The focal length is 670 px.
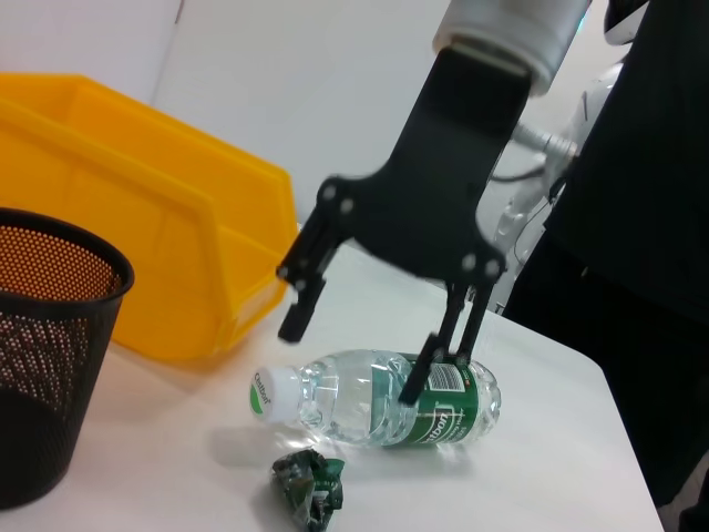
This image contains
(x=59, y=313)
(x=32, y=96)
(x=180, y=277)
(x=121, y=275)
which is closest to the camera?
(x=59, y=313)

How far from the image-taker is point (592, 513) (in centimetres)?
46.9

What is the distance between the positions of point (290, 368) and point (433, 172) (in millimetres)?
157

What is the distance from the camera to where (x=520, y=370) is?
65.9 centimetres

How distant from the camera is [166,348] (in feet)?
1.36

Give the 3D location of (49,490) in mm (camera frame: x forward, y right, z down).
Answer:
(300, -131, 98)

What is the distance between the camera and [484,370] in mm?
472

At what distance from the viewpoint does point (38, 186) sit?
400 millimetres

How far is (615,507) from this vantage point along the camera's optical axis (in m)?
0.49

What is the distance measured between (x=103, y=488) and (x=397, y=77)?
58.3cm

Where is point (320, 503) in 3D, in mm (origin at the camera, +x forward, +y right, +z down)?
(335, -13, 116)

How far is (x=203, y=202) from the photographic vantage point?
37.4cm

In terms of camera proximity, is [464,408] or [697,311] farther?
[697,311]

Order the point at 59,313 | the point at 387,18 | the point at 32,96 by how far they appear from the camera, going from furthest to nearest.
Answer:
the point at 387,18 > the point at 32,96 > the point at 59,313

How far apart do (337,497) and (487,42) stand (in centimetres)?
22.7

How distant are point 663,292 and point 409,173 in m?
0.81

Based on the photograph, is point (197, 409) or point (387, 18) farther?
point (387, 18)

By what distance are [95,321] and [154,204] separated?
0.13 meters

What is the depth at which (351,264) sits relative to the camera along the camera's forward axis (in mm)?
750

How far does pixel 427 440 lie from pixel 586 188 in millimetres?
693

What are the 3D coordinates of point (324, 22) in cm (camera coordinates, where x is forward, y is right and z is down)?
(76.4, -2.6, -27.8)

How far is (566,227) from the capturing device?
104.8cm

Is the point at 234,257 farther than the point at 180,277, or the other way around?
the point at 234,257
